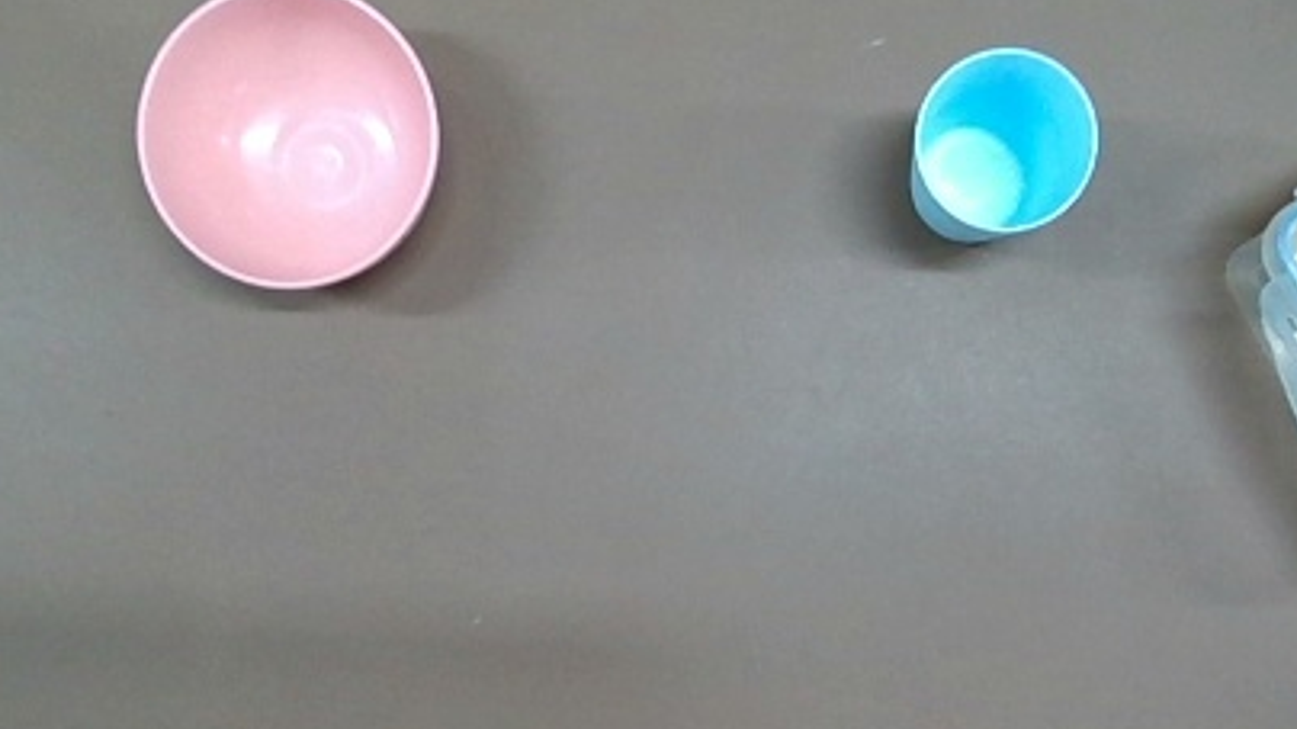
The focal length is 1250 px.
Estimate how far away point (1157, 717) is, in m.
0.61
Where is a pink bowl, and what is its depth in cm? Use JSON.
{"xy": [284, 104], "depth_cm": 57.5}
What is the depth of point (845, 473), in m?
0.60
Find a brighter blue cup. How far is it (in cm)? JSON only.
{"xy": [1006, 126], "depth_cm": 57.5}
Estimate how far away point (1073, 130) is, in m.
0.53
